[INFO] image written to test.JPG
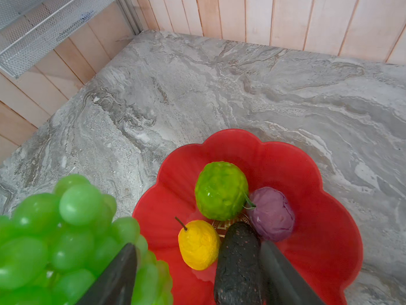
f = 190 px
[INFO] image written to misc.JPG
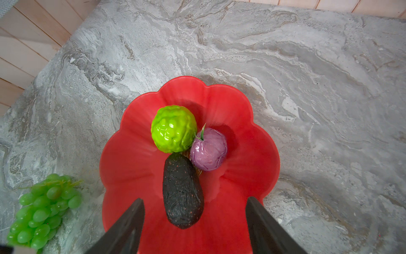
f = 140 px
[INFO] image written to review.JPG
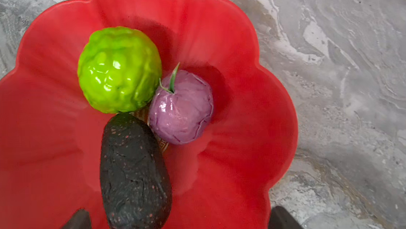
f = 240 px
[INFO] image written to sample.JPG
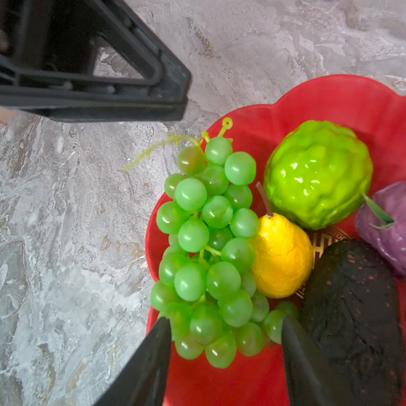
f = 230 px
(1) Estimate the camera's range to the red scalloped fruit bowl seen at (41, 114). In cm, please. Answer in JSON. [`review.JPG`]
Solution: {"answer_cm": 23.4}
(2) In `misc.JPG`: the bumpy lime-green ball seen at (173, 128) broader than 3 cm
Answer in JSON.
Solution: {"answer": true}
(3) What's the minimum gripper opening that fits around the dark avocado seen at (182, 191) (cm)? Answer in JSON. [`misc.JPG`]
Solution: {"answer_cm": 5.1}
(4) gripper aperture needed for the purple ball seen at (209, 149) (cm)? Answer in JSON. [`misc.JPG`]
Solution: {"answer_cm": 4.8}
